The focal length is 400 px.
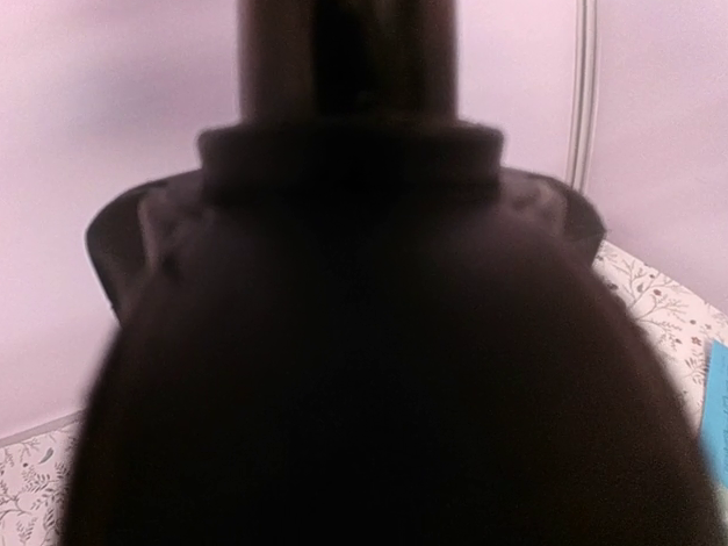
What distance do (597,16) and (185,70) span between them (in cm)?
62.0

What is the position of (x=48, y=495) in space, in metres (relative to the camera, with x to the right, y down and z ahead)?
(-0.351, 0.248, 0.294)

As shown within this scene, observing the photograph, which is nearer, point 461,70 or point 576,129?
point 461,70

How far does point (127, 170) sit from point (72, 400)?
12.23 inches

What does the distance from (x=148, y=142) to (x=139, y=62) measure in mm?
79

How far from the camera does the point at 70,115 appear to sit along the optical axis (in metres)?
0.28

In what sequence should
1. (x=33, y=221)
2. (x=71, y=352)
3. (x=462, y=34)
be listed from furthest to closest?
1. (x=462, y=34)
2. (x=71, y=352)
3. (x=33, y=221)

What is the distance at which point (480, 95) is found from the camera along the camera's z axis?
480 mm

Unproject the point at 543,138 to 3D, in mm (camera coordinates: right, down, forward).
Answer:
(293, -218, 575)

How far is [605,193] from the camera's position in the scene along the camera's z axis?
0.62 meters

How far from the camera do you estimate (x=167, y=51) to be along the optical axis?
0.967 feet

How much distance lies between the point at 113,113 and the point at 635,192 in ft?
2.44

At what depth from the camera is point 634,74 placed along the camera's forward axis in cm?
47.2

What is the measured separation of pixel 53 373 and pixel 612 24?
0.94 metres

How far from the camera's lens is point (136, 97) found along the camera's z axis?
30.1cm

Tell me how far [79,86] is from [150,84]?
0.07 meters

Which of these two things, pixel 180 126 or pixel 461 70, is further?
pixel 461 70

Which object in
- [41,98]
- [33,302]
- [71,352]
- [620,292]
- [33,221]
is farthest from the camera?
[620,292]

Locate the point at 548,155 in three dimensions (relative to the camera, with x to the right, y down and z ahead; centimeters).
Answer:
(31.1, -19.8, 59.7)

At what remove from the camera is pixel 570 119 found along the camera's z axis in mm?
587

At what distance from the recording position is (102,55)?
0.27 meters

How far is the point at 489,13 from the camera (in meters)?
0.42
